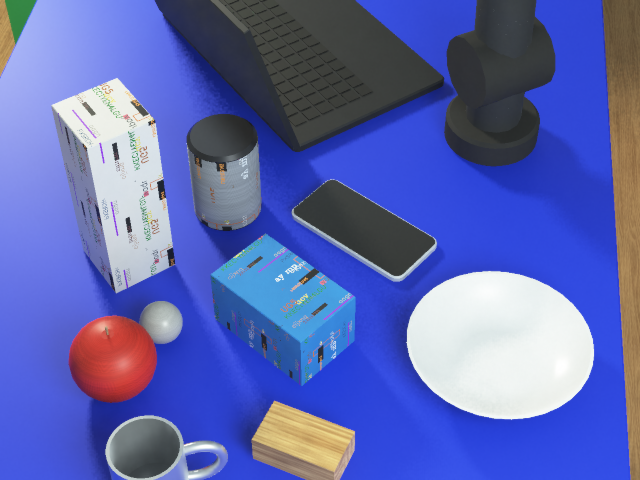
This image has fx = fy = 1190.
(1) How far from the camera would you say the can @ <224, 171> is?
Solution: The depth at the can @ <224, 171> is 122.2 centimetres.
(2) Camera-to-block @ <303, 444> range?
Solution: The camera sees the block @ <303, 444> at a depth of 106.9 centimetres.
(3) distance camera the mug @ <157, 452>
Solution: From the lens, the mug @ <157, 452> is about 107.7 centimetres away.
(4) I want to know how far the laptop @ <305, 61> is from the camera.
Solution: The camera is separated from the laptop @ <305, 61> by 147.0 centimetres.
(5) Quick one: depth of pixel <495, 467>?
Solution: The z-distance from the camera to pixel <495, 467> is 109.1 centimetres.
